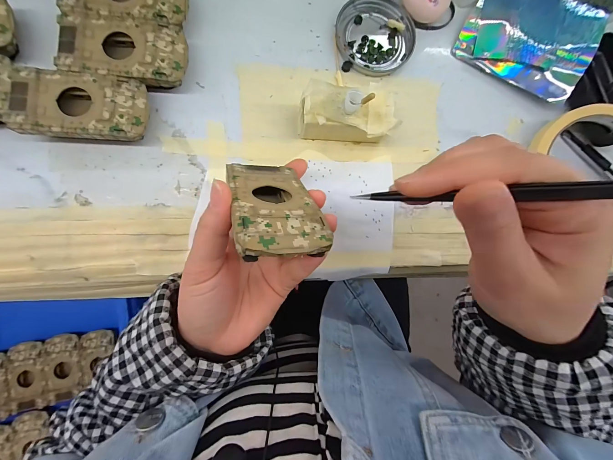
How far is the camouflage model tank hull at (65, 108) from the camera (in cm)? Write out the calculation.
Edges: (0, 97), (148, 114)
Actual size ≈ 12.4 cm
Size in pixels = √((148 − 0)² + (114 − 97)²) = 149 px
Focal length ≈ 260 px
Distance from the camera = focal length × actual size ÷ size in pixels = 260 × 12.4 ÷ 149 = 21.6 cm
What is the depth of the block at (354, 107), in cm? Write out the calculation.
Edges: (299, 115), (398, 121)
Actual size ≈ 8.7 cm
Size in pixels = √((398 − 299)² + (121 − 115)²) = 99 px
Distance from the camera = focal length × actual size ÷ size in pixels = 260 × 8.7 ÷ 99 = 22.8 cm
